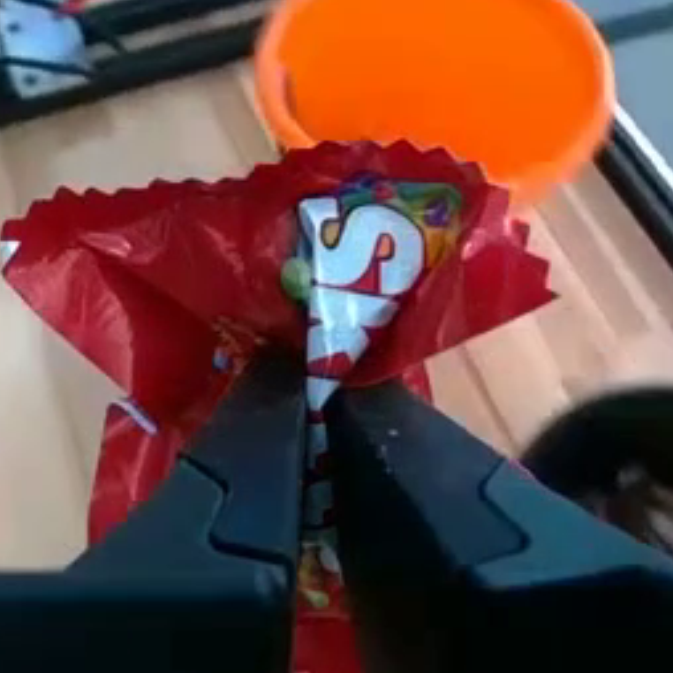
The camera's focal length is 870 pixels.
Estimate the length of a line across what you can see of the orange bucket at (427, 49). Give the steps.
Real span ≈ 16.7 cm
Opposite edges: (267, 22), (613, 102)
Apparent span = √((613 − 267)² + (102 − 22)²) = 355 px
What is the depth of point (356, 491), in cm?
8.3
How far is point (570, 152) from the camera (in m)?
0.376
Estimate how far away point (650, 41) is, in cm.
176.7
